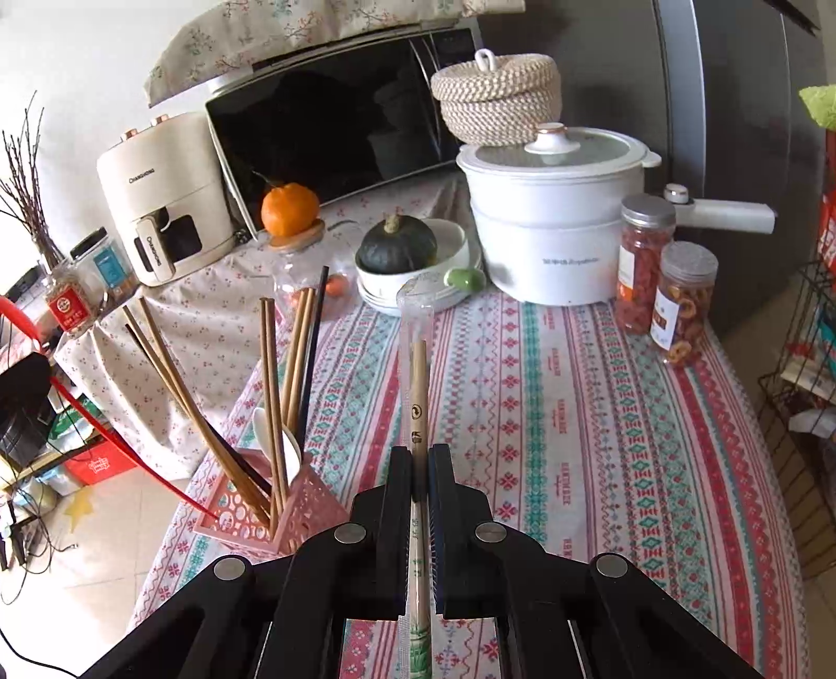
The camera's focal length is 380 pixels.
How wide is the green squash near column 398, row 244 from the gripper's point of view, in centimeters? 9.8 cm
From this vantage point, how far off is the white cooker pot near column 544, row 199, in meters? 0.350 m
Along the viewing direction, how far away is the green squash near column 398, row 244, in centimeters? 46.2 cm
